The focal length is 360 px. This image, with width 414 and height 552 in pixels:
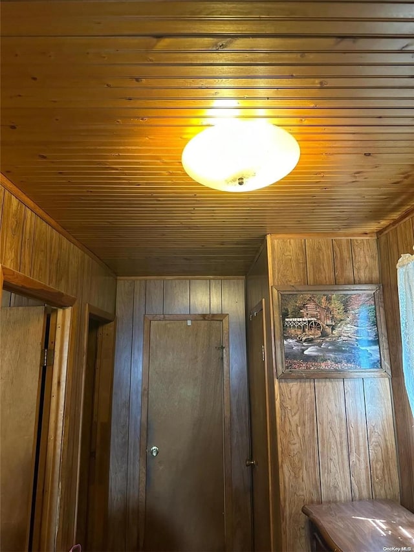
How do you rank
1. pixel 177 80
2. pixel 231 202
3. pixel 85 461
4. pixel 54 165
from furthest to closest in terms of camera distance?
pixel 85 461, pixel 231 202, pixel 54 165, pixel 177 80

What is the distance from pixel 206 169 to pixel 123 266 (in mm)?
1927

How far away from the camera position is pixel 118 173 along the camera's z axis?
1.46m

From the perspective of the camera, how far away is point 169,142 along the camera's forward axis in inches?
49.5

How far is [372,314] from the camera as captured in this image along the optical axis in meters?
2.07

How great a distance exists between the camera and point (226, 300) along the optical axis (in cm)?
329

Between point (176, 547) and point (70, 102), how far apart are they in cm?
325

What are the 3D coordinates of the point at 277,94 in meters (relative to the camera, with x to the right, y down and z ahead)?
(0.20, -0.52, 1.03)

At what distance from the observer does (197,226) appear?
206cm

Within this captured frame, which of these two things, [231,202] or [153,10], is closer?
[153,10]

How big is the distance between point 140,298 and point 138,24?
264 centimetres

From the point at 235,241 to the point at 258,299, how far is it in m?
0.51

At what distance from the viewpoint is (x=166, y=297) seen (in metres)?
3.28

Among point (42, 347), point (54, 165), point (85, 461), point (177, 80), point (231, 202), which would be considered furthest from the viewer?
point (85, 461)

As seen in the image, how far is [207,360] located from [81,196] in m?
1.96

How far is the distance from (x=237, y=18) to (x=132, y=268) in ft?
7.85

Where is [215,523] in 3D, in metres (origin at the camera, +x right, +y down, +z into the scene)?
(0.07, 2.00, 2.93)

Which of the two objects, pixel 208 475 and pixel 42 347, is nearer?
pixel 42 347

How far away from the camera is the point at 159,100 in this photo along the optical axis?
105cm

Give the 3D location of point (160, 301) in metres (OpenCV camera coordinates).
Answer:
(-0.42, 0.23, 3.27)

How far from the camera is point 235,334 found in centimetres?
323

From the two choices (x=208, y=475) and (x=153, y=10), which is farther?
(x=208, y=475)

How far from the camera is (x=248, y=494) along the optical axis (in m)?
2.98
